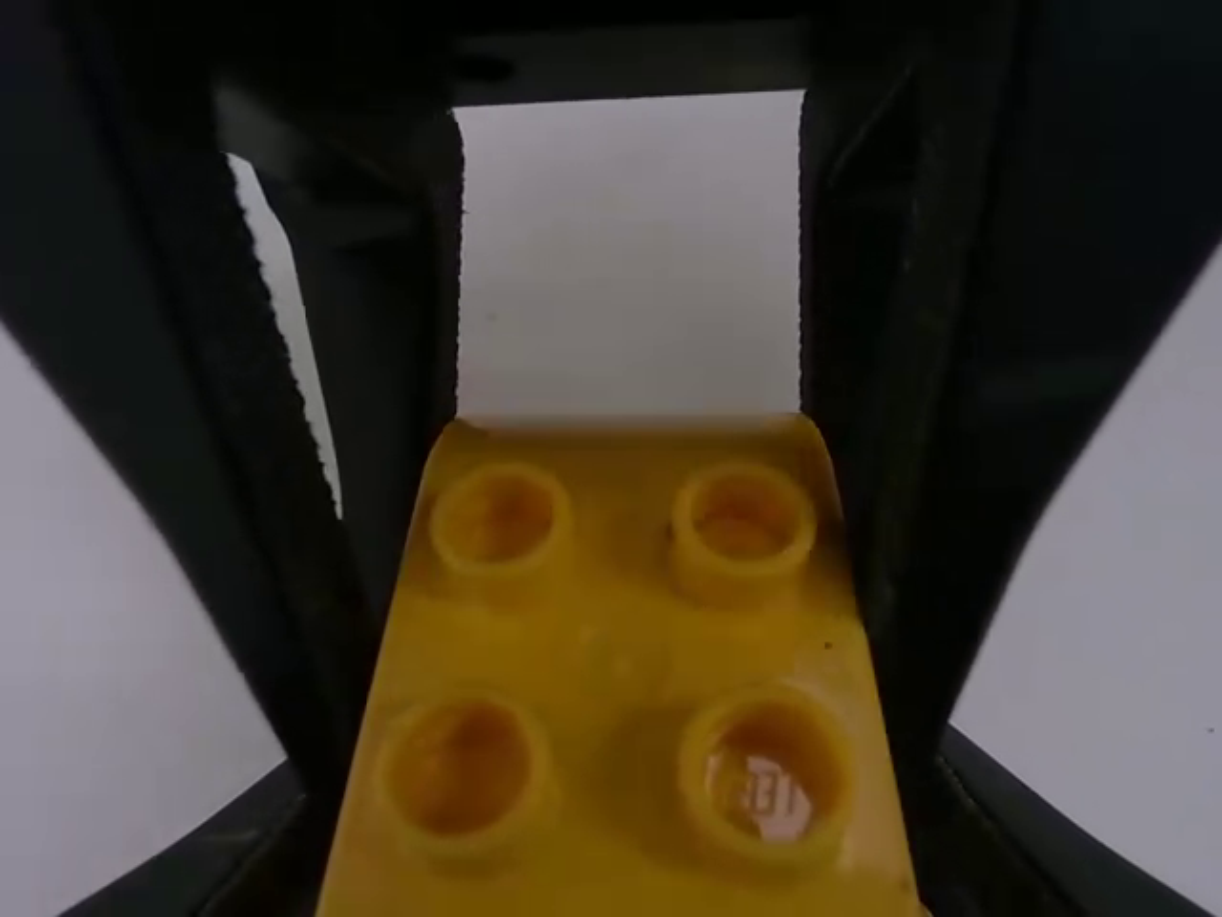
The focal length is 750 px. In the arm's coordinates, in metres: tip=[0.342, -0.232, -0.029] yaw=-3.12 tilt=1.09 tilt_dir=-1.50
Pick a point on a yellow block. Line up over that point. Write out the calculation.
Yellow block: pixel (615, 640)
Spot straight below the gripper: (631, 736)
Gap right in the image ≈ 0.002 m
Gap up in the image ≈ -0.005 m (measured parallel to the ground, though from here the point appears above the landing spot)
Image right, in the arm's axes = (cos(yaw), sin(yaw)) = (cos(-3.12), sin(-3.12)) = (-1.000, -0.022)
Image up, in the arm's axes = (-sin(yaw), cos(yaw)) = (0.022, -1.000)
Move = gap right · image right + gap up · image up = 0.002 · (-1.000, -0.022) + (-0.005) · (0.022, -1.000) = (-0.002, 0.005) m
New position = tip + move = (0.342, -0.232) + (-0.002, 0.005) = (0.340, -0.227) m
Length of the move = √((-0.002)² + 0.005²) = 0.005 m
Lined up to begin with (within 0.02 m)? 0.005 < 0.02, so yes
